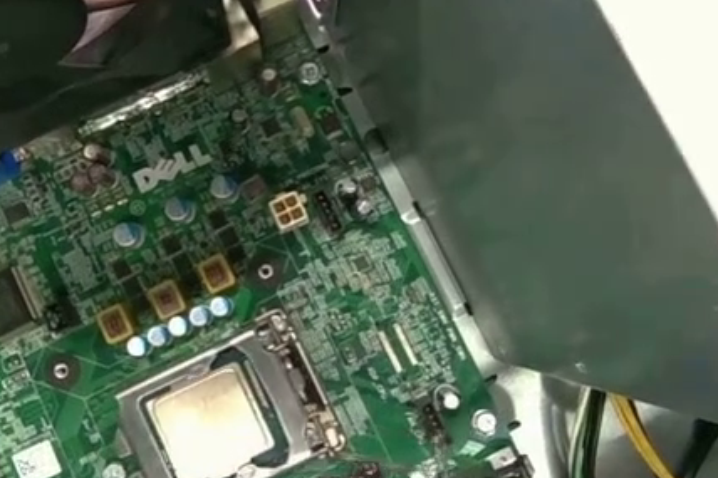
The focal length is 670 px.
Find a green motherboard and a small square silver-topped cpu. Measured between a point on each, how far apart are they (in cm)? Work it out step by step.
Green motherboard: at (208, 237), depth ≈ 22.5 cm
Small square silver-topped cpu: at (212, 426), depth ≈ 21.3 cm
Difference across the image ≈ 6.1 cm
Depth difference = 22.5 - 21.3 = 1.2 cm
Straight-line distance = √(difference across the image² + depth difference²) = √(6.1² + 1.2²) = 6.2 cm
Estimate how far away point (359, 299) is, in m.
0.224
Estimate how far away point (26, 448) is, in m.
0.217
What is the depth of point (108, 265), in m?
0.224
